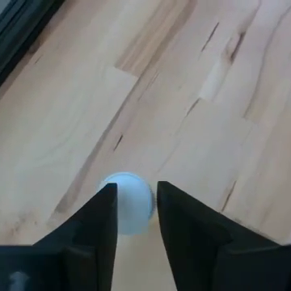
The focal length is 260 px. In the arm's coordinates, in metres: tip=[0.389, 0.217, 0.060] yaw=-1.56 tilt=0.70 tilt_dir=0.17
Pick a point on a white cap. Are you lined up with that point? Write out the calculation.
White cap: at (128, 205)
Spot straight below the gripper: (136, 193)
Offset right in the picture ≈ -0.003 m
Offset up in the picture ≈ -0.005 m
Picture right, in the arm's axes = (cos(yaw), sin(yaw)) = (cos(-1.56), sin(-1.56)) = (0.011, -1.000)
Picture up, in the arm's axes = (-sin(yaw), cos(yaw)) = (1.000, 0.011)
Move = offset right · picture right + offset up · picture up = -0.003 · (0.011, -1.000) + (-0.005) · (1.000, 0.011) = (-0.005, 0.003) m
Target = tip + move = (0.389, 0.217) + (-0.005, 0.003) = (0.384, 0.220) m
Length of the move = √((-0.005)² + 0.003²) = 0.006 m
Lined up (within 0.02 m)? 0.006 < 0.02, so yes
